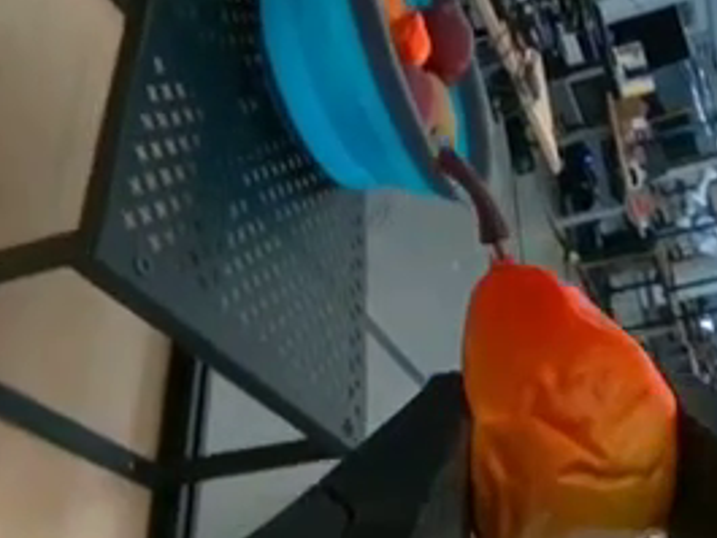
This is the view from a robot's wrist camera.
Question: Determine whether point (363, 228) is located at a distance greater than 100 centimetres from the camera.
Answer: no

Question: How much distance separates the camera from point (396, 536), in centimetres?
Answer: It's roughly 6.5 centimetres from the lens.

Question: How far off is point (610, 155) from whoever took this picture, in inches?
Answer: Maybe 163.7 inches.

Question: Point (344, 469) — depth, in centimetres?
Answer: Somewhere near 7.8 centimetres.

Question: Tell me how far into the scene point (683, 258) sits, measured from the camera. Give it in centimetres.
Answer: 418.6 centimetres from the camera.

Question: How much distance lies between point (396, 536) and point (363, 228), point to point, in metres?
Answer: It comes to 0.487 metres.

